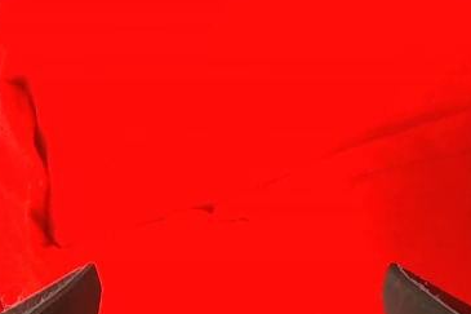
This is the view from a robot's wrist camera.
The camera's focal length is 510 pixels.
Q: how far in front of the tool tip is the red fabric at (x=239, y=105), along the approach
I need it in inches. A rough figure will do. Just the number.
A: 4
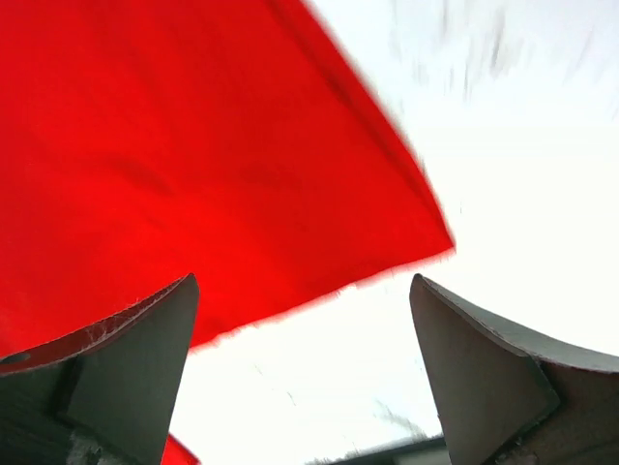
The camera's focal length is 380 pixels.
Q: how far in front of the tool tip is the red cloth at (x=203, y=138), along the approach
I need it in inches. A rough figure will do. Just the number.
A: 5
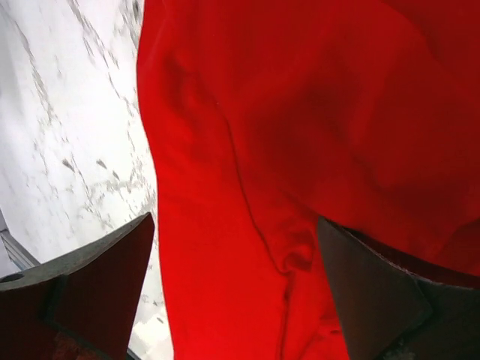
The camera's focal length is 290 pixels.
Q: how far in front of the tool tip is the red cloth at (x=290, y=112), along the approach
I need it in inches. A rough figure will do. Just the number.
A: 1
